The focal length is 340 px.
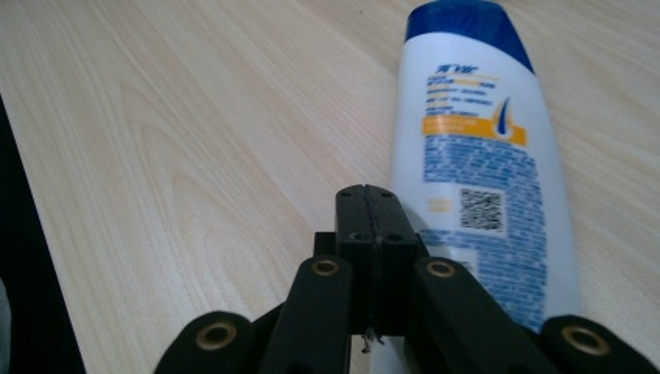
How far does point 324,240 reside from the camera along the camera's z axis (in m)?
0.088

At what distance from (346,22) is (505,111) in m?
0.118

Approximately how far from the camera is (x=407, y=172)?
0.113 metres

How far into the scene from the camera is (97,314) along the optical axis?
0.474 ft

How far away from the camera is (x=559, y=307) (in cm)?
9.7

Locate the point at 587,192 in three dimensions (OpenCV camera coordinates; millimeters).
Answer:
(102, 2, 132)

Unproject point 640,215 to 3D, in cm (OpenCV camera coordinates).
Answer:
(11.6, 1.1, 12.6)

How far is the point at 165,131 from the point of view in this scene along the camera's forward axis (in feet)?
0.601

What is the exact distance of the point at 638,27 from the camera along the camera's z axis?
0.161 m

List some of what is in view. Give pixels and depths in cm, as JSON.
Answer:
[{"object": "bottle", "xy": [475, 148], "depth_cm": 10.9}]

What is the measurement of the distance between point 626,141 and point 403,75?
9.6 cm

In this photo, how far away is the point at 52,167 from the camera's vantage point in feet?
0.612

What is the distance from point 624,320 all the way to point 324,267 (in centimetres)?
11.1

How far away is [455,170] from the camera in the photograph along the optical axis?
4.16 inches

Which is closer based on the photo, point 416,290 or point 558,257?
point 416,290

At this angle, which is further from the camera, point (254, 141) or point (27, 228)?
point (27, 228)

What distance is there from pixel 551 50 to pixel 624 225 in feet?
0.293
